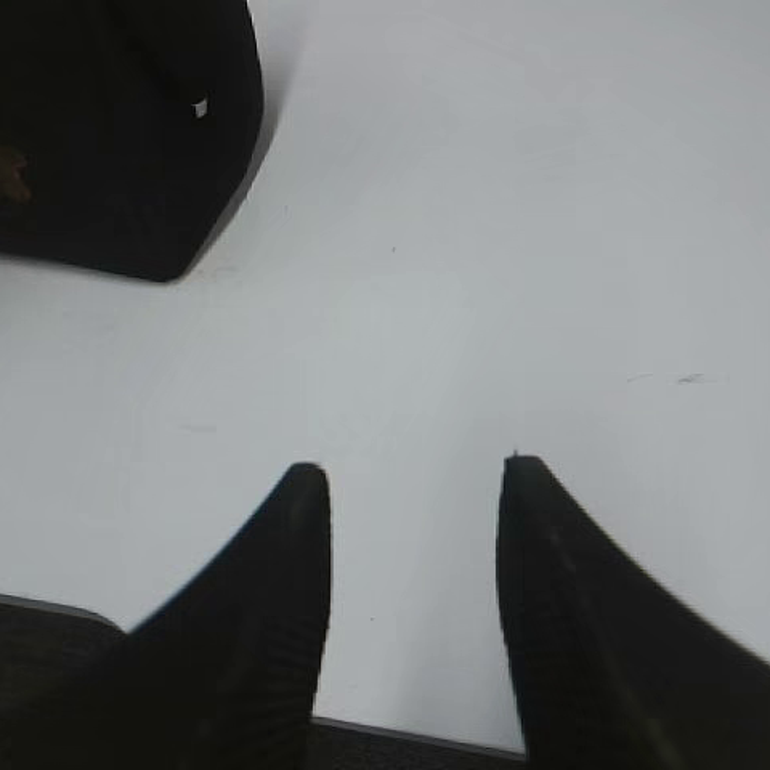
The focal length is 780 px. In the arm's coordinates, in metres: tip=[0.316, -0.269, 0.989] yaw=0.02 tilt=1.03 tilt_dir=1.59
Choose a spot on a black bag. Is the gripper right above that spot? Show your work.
Black bag: pixel (103, 156)
Spot straight below the gripper: (408, 749)
Gap right in the picture ≈ -0.150 m
Gap up in the picture ≈ 0.257 m
Picture right, in the arm's axes = (cos(yaw), sin(yaw)) = (cos(0.02), sin(0.02)) = (1.000, 0.020)
Picture up, in the arm's axes = (-sin(yaw), cos(yaw)) = (-0.020, 1.000)
Move = gap right · picture right + gap up · picture up = -0.150 · (1.000, 0.020) + 0.257 · (-0.020, 1.000) = (-0.155, 0.254) m
New position = tip + move = (0.316, -0.269) + (-0.155, 0.254) = (0.161, -0.015) m
Distance to move = √((-0.155)² + 0.254²) = 0.298 m
Lined up (within 0.02 m)? 0.298 ≥ 0.02, so no
